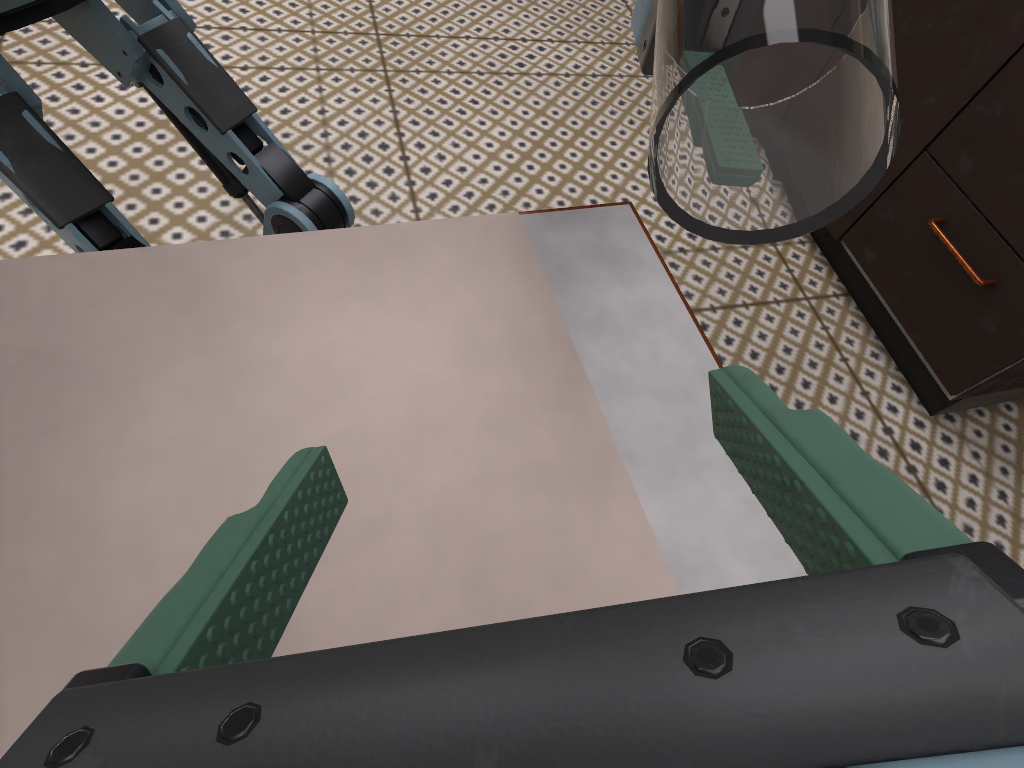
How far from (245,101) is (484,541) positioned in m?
0.705

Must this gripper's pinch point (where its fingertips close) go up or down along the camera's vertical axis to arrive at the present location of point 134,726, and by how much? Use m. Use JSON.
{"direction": "down", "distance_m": 0.024}

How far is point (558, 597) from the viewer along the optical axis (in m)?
0.275

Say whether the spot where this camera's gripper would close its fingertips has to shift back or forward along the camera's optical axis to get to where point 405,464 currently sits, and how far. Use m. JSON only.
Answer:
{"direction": "forward", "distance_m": 0.145}

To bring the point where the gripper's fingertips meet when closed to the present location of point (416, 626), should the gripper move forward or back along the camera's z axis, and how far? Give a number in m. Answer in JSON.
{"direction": "forward", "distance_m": 0.106}

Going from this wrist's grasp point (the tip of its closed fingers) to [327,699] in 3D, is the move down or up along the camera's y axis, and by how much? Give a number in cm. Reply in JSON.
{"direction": "down", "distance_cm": 1.9}

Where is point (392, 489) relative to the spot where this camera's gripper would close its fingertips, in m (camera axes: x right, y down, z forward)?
(-0.065, 0.041, 0.137)

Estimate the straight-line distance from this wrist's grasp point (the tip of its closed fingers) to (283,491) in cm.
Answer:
6.2

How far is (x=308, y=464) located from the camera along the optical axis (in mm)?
144

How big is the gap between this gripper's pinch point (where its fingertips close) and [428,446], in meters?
0.161

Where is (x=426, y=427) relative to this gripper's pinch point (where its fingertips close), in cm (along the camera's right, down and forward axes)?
(-5.1, 0.9, 15.8)

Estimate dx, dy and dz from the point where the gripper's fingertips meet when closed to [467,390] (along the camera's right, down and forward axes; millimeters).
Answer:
(-28, -12, 174)

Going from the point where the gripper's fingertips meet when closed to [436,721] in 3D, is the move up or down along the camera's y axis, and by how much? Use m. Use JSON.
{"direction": "down", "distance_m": 0.018}

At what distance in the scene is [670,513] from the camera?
1.013 ft

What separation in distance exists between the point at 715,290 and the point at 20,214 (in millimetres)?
1685

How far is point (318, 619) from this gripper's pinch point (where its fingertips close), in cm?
16.6

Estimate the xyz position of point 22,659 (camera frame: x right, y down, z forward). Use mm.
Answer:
(-206, 116, 227)

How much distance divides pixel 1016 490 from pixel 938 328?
1.467 feet

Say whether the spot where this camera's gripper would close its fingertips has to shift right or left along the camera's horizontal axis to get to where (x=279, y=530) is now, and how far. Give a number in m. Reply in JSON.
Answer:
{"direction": "left", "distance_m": 0.054}

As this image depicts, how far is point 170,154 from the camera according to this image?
1382 mm
